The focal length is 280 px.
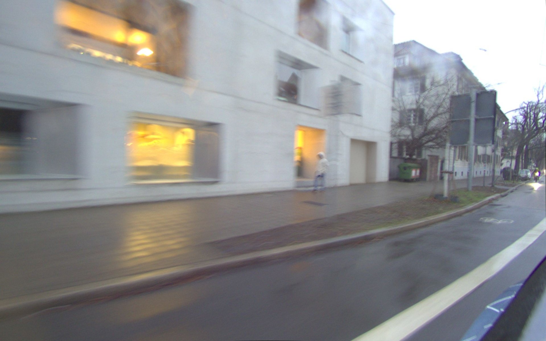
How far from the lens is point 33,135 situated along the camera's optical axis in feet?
23.7

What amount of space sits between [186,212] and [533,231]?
340 inches

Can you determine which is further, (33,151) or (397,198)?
(397,198)

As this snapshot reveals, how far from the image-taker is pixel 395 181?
20882mm

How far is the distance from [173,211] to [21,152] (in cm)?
402

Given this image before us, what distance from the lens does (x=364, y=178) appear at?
18509 millimetres

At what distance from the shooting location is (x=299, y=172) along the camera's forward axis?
16.6 metres

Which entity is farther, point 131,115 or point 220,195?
point 220,195

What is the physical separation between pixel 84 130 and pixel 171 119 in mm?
2559

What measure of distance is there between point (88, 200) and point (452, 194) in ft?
49.2

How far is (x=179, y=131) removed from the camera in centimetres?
1559

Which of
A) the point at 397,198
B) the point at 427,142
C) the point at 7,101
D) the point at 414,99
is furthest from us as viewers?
the point at 414,99

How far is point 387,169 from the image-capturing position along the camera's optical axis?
20.9 meters

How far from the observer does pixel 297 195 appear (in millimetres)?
11360

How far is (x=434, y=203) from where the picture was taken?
35.7ft

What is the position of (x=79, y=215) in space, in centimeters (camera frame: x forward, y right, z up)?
(709, -477, -117)

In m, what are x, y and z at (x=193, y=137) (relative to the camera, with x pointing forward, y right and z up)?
(10.36, -2.80, 1.05)

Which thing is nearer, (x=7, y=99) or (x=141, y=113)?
(x=7, y=99)

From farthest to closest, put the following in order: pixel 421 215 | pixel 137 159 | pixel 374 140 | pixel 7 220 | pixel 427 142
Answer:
pixel 427 142, pixel 374 140, pixel 137 159, pixel 421 215, pixel 7 220

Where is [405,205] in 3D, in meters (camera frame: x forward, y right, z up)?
(10.41, 5.02, -1.34)

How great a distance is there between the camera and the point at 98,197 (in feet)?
25.7

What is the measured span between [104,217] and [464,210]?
1099 centimetres

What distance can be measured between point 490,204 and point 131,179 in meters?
14.1
